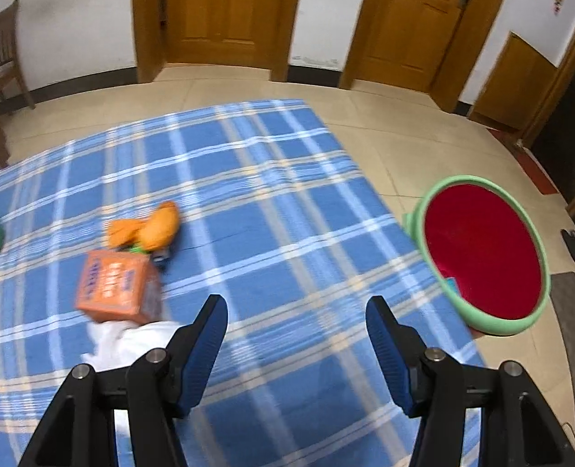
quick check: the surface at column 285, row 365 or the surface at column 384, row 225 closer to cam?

surface at column 285, row 365

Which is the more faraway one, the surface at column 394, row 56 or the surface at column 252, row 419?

surface at column 394, row 56

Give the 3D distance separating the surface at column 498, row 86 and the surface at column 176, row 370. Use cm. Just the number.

257.0

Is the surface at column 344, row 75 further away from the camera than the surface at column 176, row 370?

Yes.

